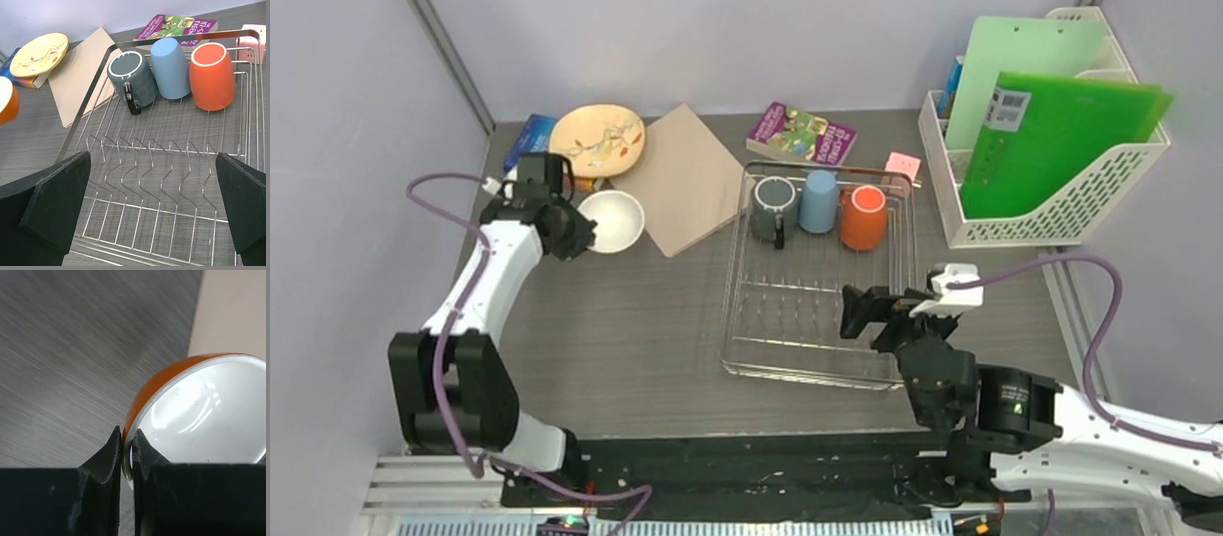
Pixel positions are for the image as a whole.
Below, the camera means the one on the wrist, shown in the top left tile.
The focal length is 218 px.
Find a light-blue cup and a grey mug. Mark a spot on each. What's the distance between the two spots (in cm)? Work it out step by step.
Light-blue cup: pixel (169, 66), depth ≈ 40.0 cm
Grey mug: pixel (132, 75), depth ≈ 40.6 cm
Difference across the image ≈ 7.2 cm
Depth difference = 40.6 - 40.0 = 0.6 cm
Total distance = √(difference across the image² + depth difference²) = √(7.2² + 0.6²) = 7.2 cm
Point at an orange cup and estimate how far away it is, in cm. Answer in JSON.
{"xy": [213, 75], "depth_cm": 35.3}
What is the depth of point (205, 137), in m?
0.422
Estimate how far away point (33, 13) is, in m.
0.693
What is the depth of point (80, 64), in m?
0.654
